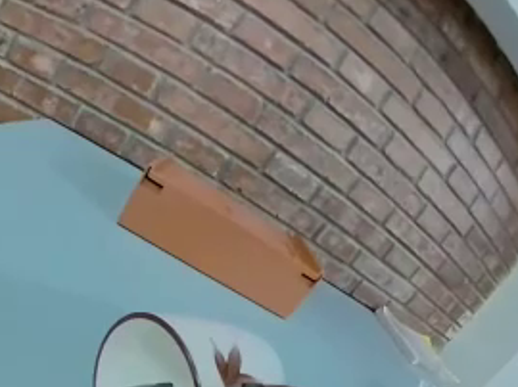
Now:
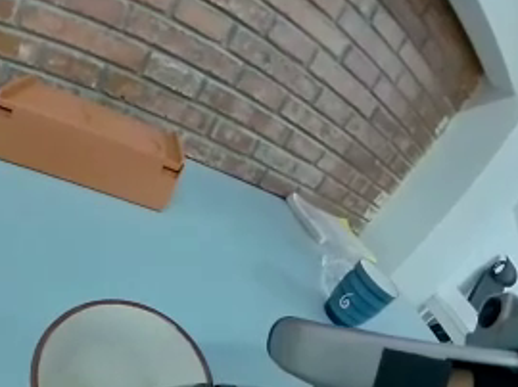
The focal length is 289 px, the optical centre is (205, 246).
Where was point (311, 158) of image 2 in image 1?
[406, 272]
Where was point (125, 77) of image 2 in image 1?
[246, 171]
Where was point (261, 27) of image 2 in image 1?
[379, 141]
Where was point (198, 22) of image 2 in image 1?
[324, 129]
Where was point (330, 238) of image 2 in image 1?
[422, 359]
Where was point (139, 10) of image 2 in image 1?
[271, 110]
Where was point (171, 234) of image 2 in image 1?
[297, 346]
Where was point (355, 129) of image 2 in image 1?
[450, 246]
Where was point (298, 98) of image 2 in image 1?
[403, 213]
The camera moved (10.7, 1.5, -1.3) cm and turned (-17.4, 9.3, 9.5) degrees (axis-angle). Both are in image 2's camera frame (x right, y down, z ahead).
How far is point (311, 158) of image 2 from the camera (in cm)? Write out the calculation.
Match in image 1: (406, 272)
Lens distortion: too large to triangulate
Estimated depth ~ 69.2 cm
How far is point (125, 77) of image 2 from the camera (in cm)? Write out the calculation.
Match in image 1: (246, 171)
Lens distortion: too large to triangulate
Estimated depth ~ 48.1 cm
